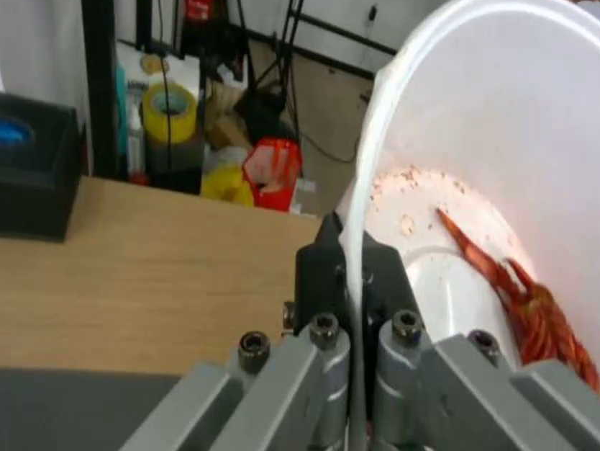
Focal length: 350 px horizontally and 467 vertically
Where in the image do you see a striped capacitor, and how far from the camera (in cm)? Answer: Striped capacitor not visible.
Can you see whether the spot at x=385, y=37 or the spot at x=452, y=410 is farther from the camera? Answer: spot at x=385, y=37
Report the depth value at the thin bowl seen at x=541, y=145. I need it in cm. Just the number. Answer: 20.4
